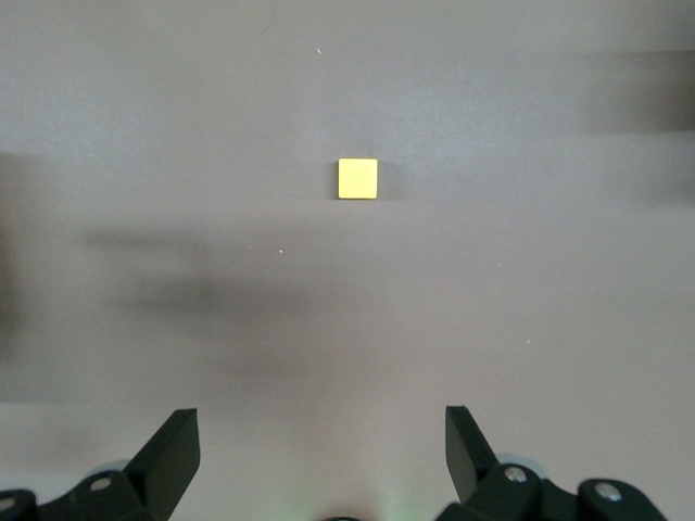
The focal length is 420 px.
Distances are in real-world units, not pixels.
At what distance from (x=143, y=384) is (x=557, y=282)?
2.123ft

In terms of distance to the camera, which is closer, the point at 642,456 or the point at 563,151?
the point at 563,151

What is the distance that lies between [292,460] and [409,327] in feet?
0.96

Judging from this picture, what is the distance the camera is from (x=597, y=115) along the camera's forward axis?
1.830ft

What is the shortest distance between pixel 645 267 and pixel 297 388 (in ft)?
1.78

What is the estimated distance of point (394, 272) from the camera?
609 mm

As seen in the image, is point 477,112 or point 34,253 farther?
point 34,253

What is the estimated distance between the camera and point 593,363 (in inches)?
24.77

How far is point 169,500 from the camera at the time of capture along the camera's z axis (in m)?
0.12

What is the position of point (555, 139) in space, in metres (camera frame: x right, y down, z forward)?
(0.278, -0.166, 0.566)

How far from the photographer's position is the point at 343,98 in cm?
56.2

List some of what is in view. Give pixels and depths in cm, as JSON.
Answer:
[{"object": "block", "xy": [356, 178], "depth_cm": 54.5}]

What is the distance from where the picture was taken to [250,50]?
552mm

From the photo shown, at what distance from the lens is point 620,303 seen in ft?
2.00

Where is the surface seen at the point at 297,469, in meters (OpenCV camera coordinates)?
(-0.087, 0.337, 0.680)

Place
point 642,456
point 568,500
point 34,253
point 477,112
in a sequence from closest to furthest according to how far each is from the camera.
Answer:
point 568,500, point 477,112, point 34,253, point 642,456

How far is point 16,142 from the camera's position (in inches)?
22.97

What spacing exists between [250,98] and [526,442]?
0.66 meters
